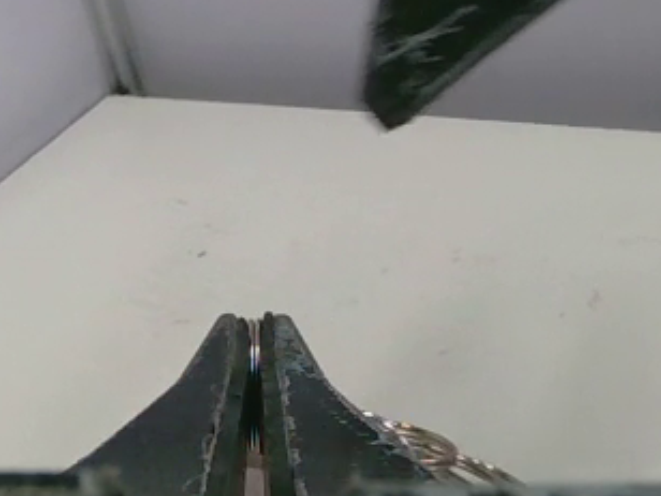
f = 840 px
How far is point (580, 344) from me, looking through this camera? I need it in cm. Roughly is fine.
49

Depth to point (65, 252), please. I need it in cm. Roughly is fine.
65

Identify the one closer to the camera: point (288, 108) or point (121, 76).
point (288, 108)

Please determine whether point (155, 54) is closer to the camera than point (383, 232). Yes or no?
No.

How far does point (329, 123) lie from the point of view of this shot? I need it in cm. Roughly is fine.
75

